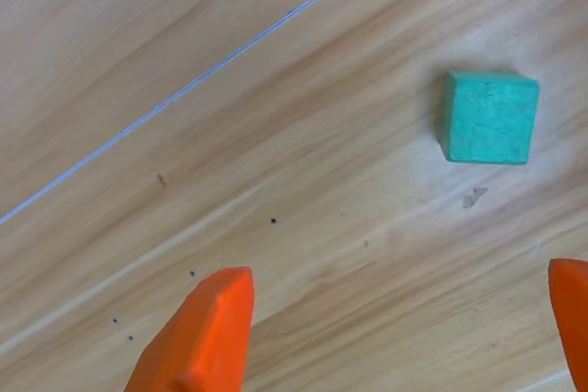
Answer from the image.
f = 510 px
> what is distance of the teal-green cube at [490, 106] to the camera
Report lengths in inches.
9.5 inches
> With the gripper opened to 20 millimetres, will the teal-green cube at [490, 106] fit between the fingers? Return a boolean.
false
